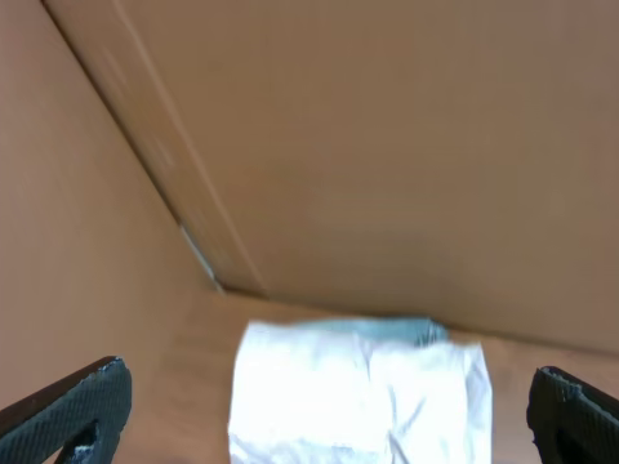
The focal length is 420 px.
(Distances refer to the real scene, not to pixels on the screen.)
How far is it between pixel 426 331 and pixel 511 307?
11.4cm

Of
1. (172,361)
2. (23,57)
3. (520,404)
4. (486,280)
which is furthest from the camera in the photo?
(172,361)

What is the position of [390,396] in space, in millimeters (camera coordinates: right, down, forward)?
(91, 184, 464)

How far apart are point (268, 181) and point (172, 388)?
0.37 meters

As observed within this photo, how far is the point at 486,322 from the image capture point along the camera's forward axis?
1.883 ft

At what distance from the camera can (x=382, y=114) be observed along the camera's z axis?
13.91 inches

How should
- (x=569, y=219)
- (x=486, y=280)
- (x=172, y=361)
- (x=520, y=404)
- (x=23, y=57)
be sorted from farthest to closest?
1. (x=172, y=361)
2. (x=520, y=404)
3. (x=486, y=280)
4. (x=23, y=57)
5. (x=569, y=219)

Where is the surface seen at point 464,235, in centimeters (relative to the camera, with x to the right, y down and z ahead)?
(16.8, 0.3, 44.3)

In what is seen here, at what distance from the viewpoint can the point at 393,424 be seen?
0.45 m

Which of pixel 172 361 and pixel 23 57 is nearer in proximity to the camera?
pixel 23 57

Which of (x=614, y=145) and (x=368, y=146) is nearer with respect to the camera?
(x=614, y=145)

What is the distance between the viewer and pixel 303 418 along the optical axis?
0.48 m

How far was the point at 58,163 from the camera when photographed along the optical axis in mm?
465

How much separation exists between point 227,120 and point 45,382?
1.177 ft

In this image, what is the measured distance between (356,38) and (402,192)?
16.5 centimetres

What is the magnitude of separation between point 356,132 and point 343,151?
0.095ft

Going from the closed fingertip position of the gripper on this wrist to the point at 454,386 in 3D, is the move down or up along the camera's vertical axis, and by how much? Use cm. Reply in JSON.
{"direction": "down", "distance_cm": 14.2}

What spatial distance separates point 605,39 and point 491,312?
38.0 cm

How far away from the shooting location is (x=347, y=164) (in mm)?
415

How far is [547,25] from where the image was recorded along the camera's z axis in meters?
0.26

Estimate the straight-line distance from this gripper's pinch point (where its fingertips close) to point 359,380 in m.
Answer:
0.42

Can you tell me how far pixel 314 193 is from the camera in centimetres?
46.7

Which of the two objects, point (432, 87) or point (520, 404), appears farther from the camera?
point (520, 404)

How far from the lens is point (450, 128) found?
34.2 centimetres

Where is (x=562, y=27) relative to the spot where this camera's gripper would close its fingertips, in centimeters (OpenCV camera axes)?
(15.7, -16.4, 16.1)

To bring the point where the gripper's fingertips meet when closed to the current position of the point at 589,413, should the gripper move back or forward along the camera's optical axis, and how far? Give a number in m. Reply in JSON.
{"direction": "back", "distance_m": 0.024}

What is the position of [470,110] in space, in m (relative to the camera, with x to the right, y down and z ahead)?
(0.127, -0.096, 0.323)
